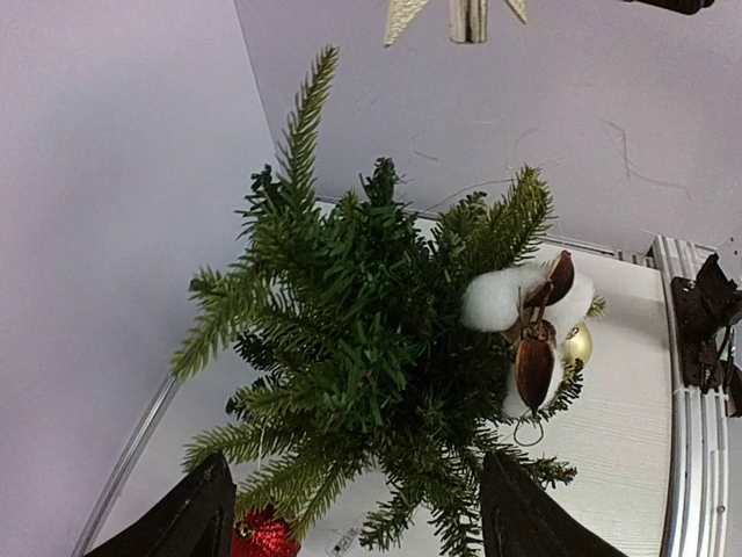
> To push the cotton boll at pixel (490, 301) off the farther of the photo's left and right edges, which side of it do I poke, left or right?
Right
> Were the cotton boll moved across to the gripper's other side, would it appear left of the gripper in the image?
Yes
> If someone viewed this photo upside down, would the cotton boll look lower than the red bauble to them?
Yes
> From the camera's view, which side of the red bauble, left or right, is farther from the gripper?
Left
